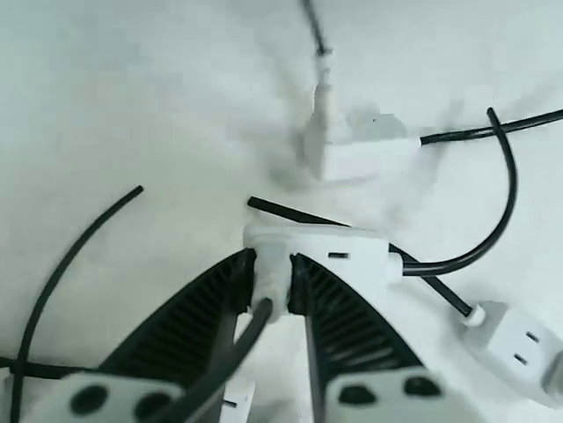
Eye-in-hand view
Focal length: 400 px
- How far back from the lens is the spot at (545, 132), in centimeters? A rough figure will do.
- 23 centimetres
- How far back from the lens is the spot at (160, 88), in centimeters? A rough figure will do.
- 21 centimetres
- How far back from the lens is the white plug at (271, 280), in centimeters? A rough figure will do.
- 12 centimetres
